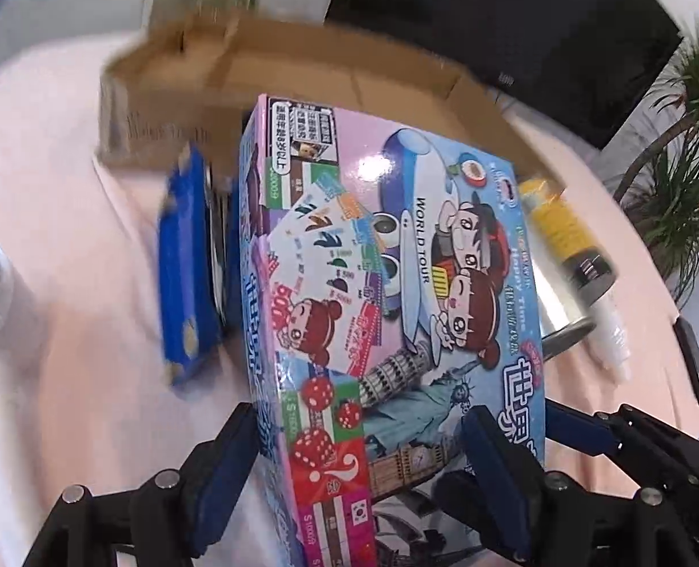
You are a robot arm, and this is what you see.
Q: What distance is the surface at column 113, row 276 from the camera at in inches? Roughly is fine. Format: JSON
A: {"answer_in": 7}
Q: the depth at the surface at column 414, row 67 in inches? Roughly is fine. Format: JSON
A: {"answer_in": 19}
Q: What's the depth of the surface at column 133, row 402 in this frame in inches? Roughly is fine. Format: JSON
A: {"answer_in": 6}
Q: If I drew a straight line from the surface at column 538, row 79 to the surface at column 148, row 228, how long would it be in inches? Roughly is fine. Format: JSON
A: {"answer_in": 44}
Q: Please determine how far apart the surface at column 414, row 67 and the surface at column 378, row 461 are. (Unit: inches) Roughly is fine. Format: JSON
A: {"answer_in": 23}
